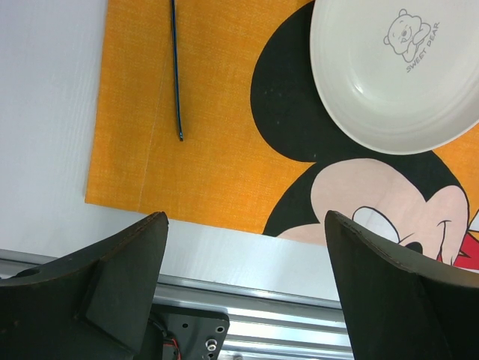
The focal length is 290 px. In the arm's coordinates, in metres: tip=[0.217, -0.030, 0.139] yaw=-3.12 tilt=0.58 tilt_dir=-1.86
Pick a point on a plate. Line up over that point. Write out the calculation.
Plate: at (394, 64)
Spot straight below the gripper: (219, 158)
Gap right in the image ≈ 0.158 m
Gap up in the image ≈ 0.081 m
Image right, in the arm's axes = (cos(yaw), sin(yaw)) = (cos(-3.12), sin(-3.12)) = (-1.000, -0.022)
Image up, in the arm's axes = (-sin(yaw), cos(yaw)) = (0.022, -1.000)
Move = gap right · image right + gap up · image up = 0.158 · (-1.000, -0.022) + 0.081 · (0.022, -1.000) = (-0.156, -0.084) m
New position = tip + move = (0.217, -0.030) + (-0.156, -0.084) = (0.061, -0.114) m
Distance to move = √((-0.156)² + (-0.084)²) = 0.177 m
Lined up already (within 0.02 m)? 0.177 ≥ 0.02, so no
